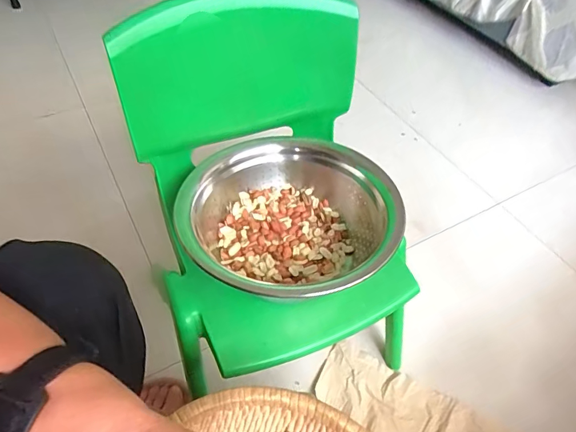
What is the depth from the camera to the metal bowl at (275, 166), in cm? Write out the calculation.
Edges: (172, 217), (406, 217)
True span parallel to the image plane: about 28.8 cm
Span in pixels = 406 - 172 = 234 px
Focal length: about 410 px
Distance from the camera = focal length * true span / span in pixels = 410 * 28.8 / 234 = 50.5 cm
